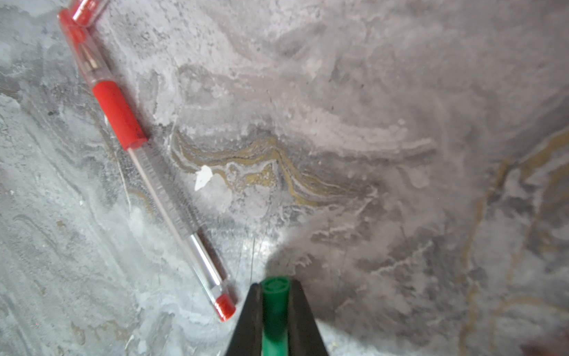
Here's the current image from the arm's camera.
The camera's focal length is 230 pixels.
Ranking pixel [190, 79] and pixel [110, 172] by depth, the farther comes out as pixel [110, 172].
In this image, the depth of pixel [182, 227] is roughly 4.1 in.
Between pixel [235, 216] and pixel [453, 112], the one more in the foreground is pixel [453, 112].
